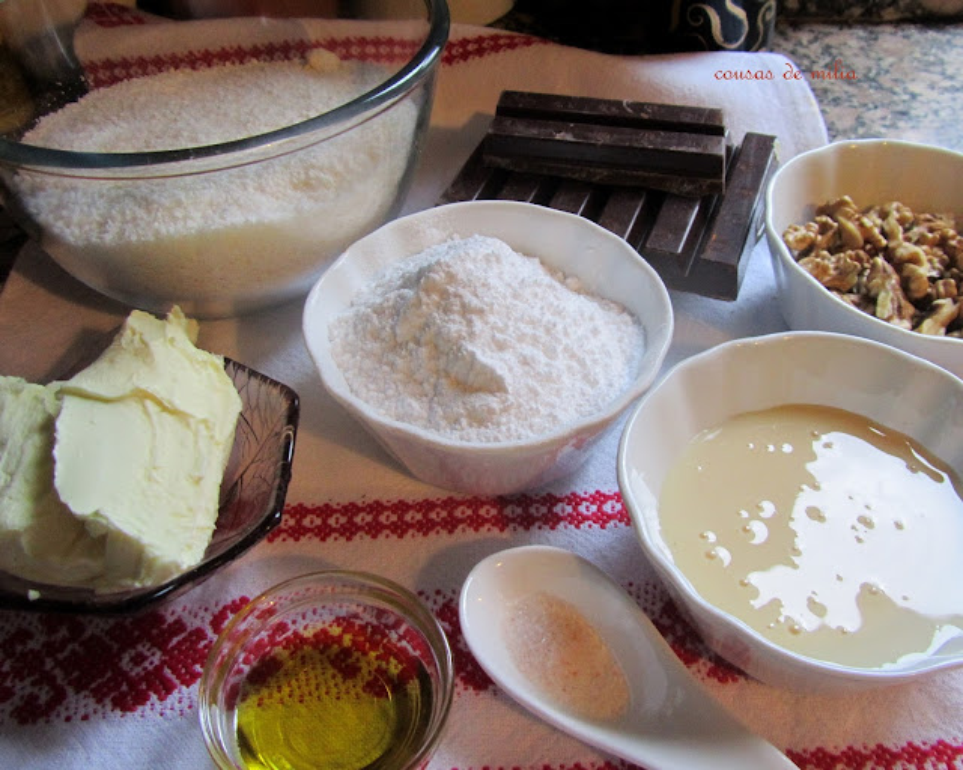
Looking at this photo, what's the depth of the broken chocolate piece at x=653, y=214? Tell me briefly. Roughly 51.3 centimeters from the viewpoint.
In terms of depth, which comes first from the camera: the white ceramic bowl at x=524, y=238 or the spot at pixel x=277, y=5? Tell me briefly. The nearer one is the white ceramic bowl at x=524, y=238.
So how far away from us is the powdered sugar at x=483, y=343 in this picture? Tell me briefly. About 42.0 centimeters from the camera.
